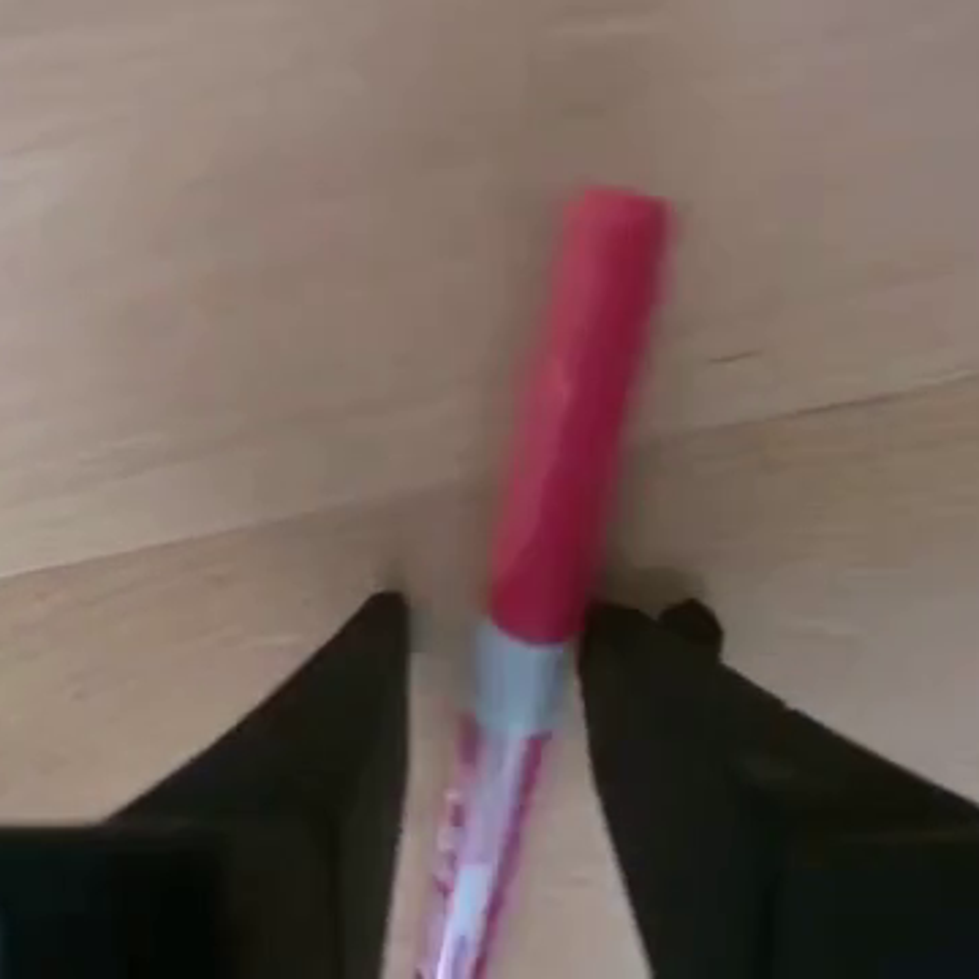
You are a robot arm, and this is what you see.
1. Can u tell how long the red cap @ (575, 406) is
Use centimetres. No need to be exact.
4 cm
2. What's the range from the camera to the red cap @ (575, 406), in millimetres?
81 mm
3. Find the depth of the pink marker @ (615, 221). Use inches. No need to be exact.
3 in
